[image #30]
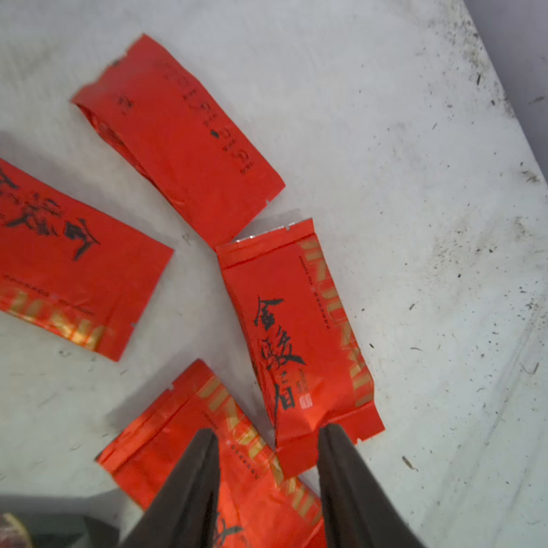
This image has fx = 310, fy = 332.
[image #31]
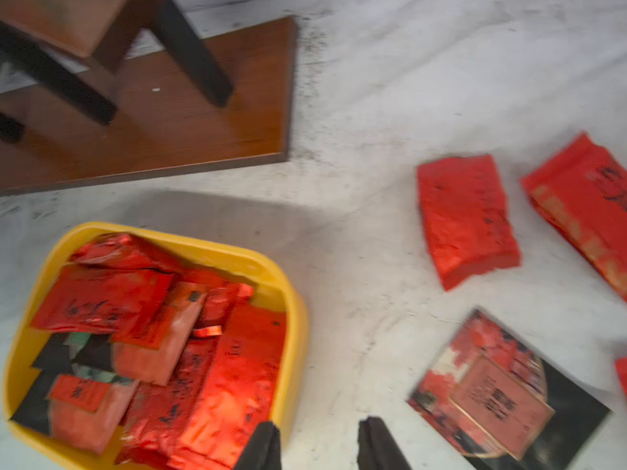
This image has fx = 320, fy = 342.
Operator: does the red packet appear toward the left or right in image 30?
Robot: left
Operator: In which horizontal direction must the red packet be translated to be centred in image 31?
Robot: left
